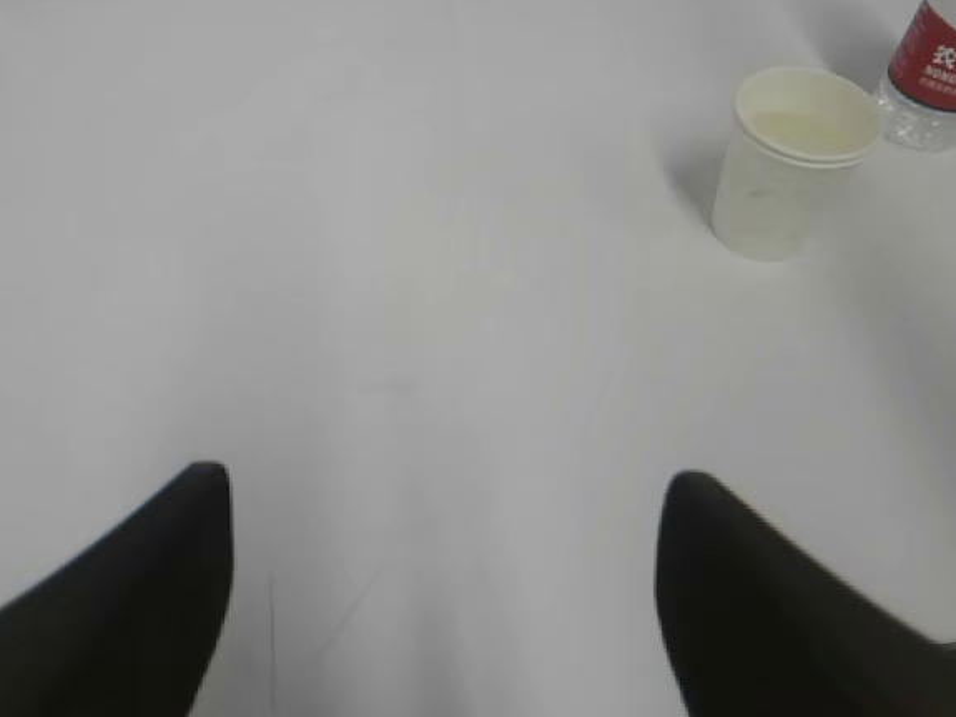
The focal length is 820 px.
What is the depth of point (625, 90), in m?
0.55
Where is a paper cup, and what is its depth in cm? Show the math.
Location: (787, 160)
Edge pixels: (776, 259), (815, 70)
Apparent span = sqrt((815 - 776)^2 + (259 - 70)^2) = 193 px
Actual span ≈ 10.0 cm
Depth = focal length * actual span / apparent span = 820 * 10.0 / 193 = 42.5 cm
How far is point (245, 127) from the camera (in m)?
0.53
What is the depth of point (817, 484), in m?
0.37
